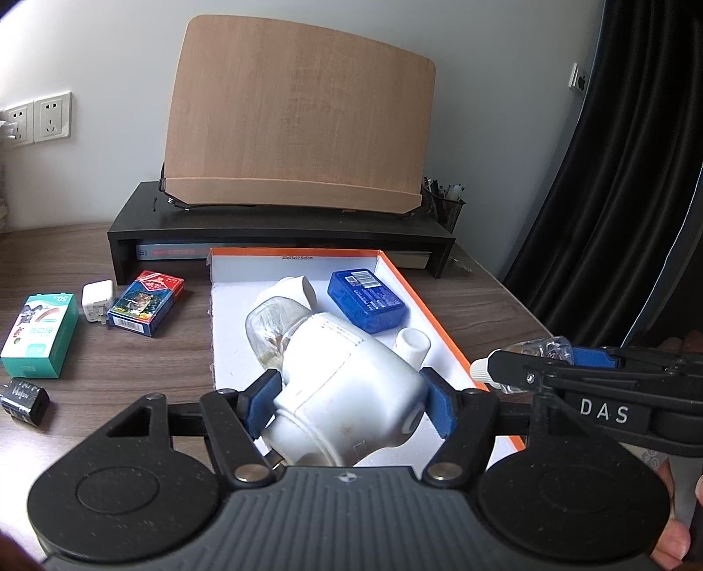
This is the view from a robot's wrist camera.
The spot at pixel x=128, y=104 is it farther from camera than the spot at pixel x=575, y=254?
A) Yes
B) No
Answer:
B) No
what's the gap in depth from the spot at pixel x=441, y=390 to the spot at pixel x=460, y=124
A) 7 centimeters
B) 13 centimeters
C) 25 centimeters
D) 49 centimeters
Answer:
D) 49 centimeters
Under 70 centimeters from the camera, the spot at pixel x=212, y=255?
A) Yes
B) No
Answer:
A) Yes
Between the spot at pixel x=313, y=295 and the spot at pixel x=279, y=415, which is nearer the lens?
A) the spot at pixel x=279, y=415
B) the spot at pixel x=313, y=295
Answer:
A) the spot at pixel x=279, y=415
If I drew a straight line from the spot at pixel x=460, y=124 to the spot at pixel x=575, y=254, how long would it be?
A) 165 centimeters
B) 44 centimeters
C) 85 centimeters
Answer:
B) 44 centimeters
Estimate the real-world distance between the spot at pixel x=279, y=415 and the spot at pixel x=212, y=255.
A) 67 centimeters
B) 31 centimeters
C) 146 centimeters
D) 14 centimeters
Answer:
B) 31 centimeters
